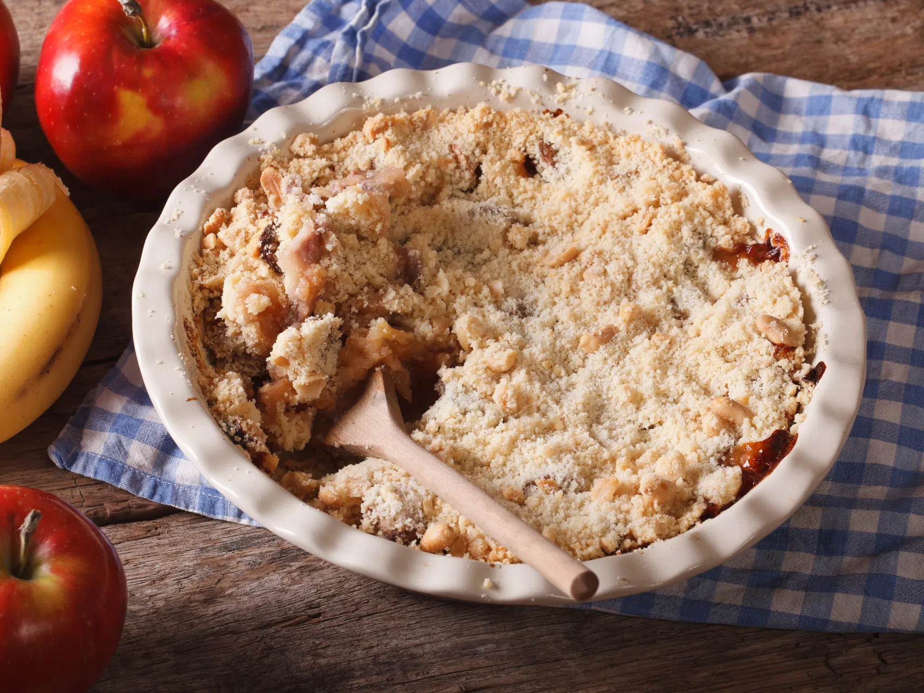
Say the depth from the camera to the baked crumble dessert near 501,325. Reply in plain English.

It's 50.6cm away.

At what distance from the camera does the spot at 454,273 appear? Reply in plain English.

Looks like 52.0cm.

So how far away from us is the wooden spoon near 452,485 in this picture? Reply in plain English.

45.2cm, roughly.

